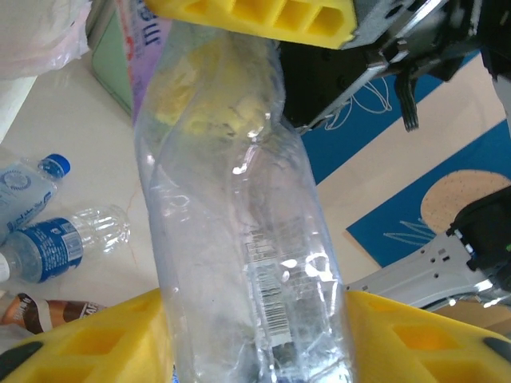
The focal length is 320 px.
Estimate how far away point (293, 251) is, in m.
0.075
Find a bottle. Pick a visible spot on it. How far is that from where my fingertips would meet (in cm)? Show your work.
Where the fingertips would meet: pixel (261, 307), depth ≈ 9.4 cm
Bottle: pixel (40, 251), depth ≈ 31.6 cm
Ahead = object depth − fingertip depth = 31.6 − 9.4 = 22.2 cm
Right of the fingertips ≈ -22.1 cm
Down from the fingertips ≈ 2.7 cm
Distance = √(ahead² + right² + down²) = √(22.2² + (-22.1)² + 2.7²) = 31.4 cm
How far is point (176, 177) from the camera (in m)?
0.082
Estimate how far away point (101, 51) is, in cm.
62.3
